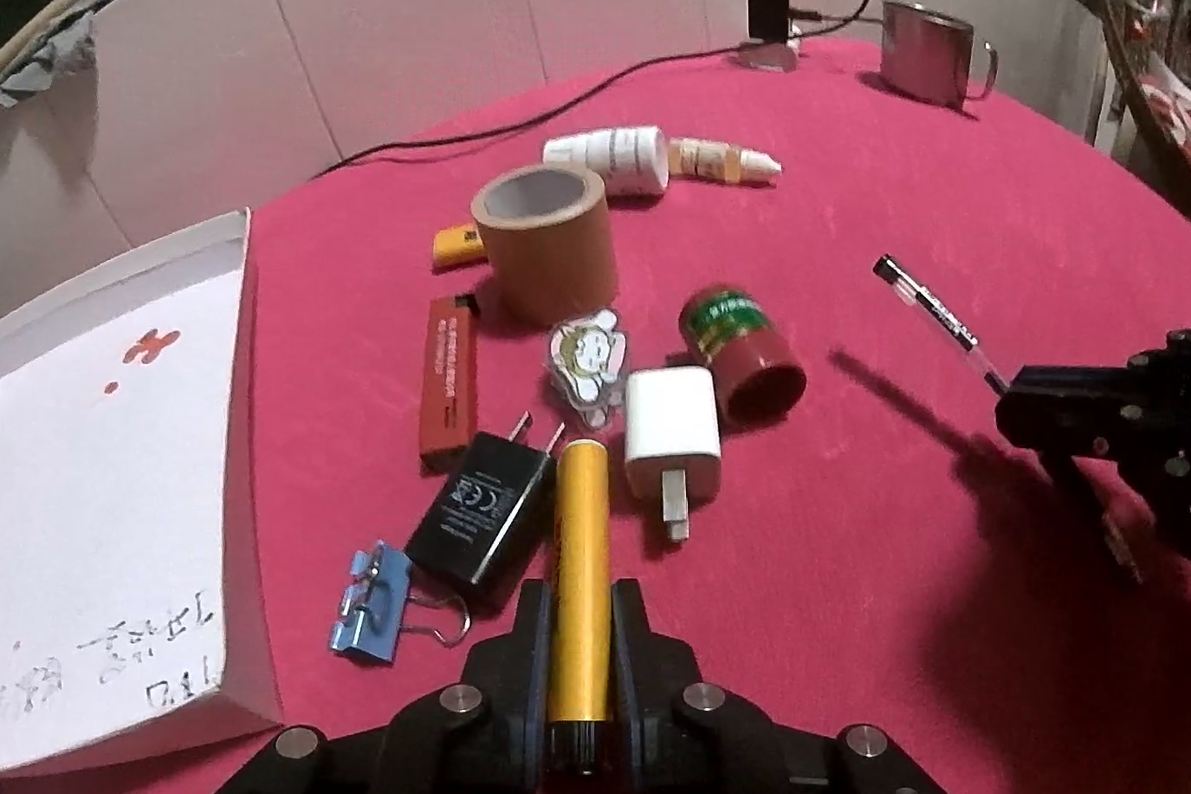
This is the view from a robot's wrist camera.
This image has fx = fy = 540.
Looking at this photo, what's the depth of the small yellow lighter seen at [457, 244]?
23.0 cm.
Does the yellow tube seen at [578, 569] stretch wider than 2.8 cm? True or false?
False.
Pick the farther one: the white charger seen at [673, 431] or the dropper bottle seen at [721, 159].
The dropper bottle.
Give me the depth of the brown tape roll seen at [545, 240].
17.0 cm.
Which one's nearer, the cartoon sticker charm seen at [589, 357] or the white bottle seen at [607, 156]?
The cartoon sticker charm.
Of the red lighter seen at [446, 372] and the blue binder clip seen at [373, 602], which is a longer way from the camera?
The red lighter.
